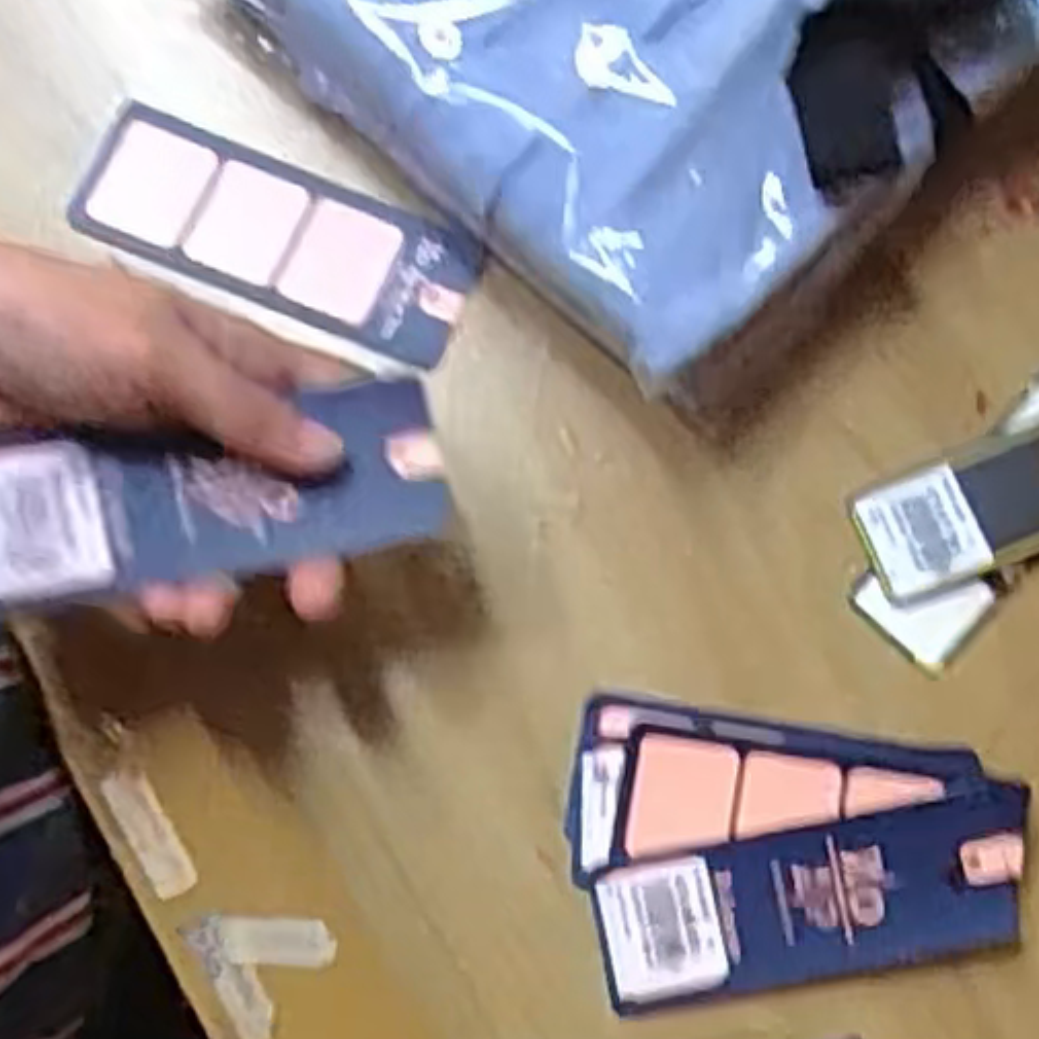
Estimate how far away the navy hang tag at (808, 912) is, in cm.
40.1
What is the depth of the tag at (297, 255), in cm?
43.1
